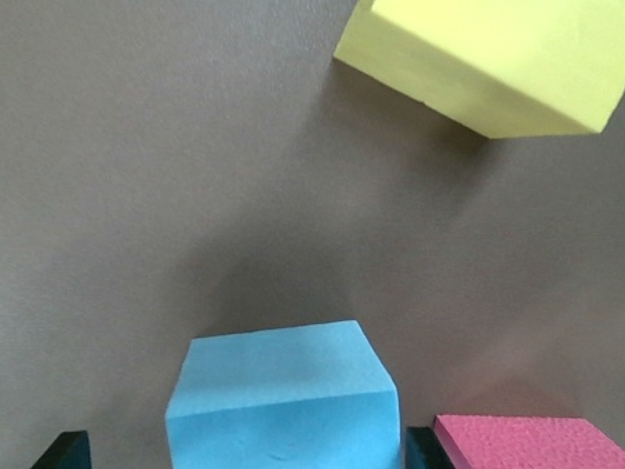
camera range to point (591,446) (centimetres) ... 18.8
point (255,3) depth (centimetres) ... 17.3
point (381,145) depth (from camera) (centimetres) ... 18.3
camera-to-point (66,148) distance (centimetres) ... 17.3
